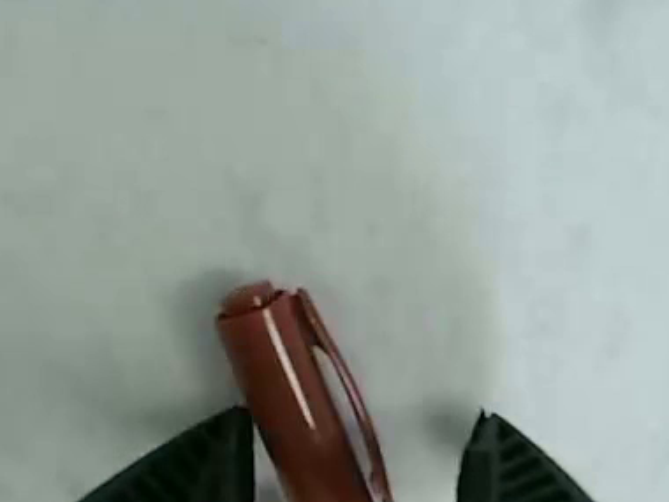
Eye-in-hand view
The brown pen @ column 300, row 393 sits 5 inches from the camera.
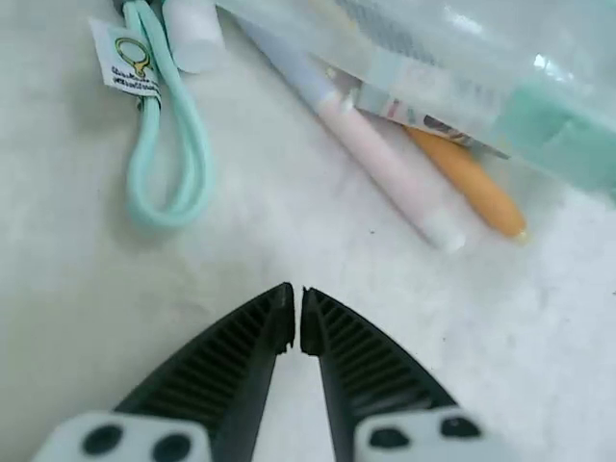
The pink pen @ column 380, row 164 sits 6 inches from the camera.
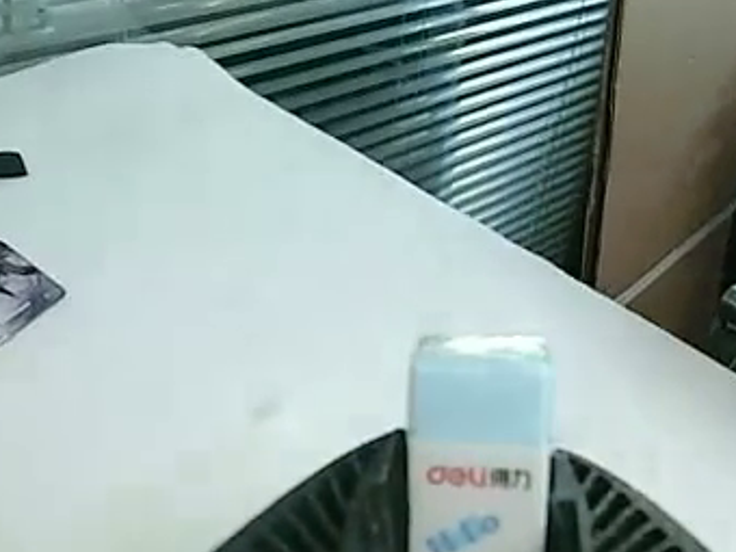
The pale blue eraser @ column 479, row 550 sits 5 inches from the camera.
